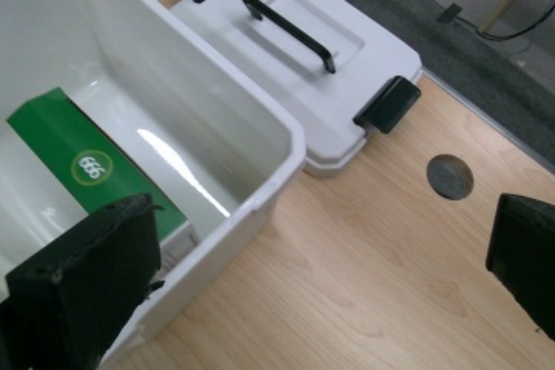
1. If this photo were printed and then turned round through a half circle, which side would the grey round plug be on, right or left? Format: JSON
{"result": "left"}
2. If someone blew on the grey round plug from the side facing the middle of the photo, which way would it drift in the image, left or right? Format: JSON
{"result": "right"}
